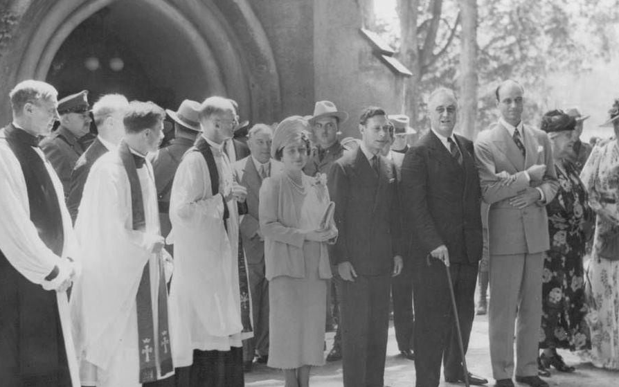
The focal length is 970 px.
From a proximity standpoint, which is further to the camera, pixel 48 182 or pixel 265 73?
pixel 265 73

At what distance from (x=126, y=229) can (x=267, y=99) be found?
609 centimetres

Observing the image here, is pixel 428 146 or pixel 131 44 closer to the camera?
pixel 428 146

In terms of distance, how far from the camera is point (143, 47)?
42.9 ft

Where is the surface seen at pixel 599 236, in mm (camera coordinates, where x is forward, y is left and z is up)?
(8129, -2442, -361)

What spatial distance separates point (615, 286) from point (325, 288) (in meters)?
2.72

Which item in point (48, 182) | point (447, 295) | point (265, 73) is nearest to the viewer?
point (48, 182)

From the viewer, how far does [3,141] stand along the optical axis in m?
5.08

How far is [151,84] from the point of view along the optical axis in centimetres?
1366

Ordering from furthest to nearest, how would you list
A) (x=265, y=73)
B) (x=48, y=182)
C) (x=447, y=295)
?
1. (x=265, y=73)
2. (x=447, y=295)
3. (x=48, y=182)

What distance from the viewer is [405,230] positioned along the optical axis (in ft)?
23.8

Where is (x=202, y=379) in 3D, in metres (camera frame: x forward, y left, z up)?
(6.26, 0.69, -1.20)

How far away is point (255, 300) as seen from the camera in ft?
27.4

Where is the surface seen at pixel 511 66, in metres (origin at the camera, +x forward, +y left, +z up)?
(26.33, -5.50, 3.47)

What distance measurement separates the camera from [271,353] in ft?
21.4

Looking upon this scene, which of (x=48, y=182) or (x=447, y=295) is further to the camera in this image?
(x=447, y=295)

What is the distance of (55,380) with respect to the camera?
5.14 metres

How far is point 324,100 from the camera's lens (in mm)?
11526

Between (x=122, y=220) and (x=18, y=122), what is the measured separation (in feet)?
2.60

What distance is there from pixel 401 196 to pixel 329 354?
1.98 m

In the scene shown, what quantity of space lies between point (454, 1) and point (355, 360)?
21.2 m

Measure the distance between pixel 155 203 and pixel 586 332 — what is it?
3987 millimetres

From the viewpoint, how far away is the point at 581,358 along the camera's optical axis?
820 centimetres
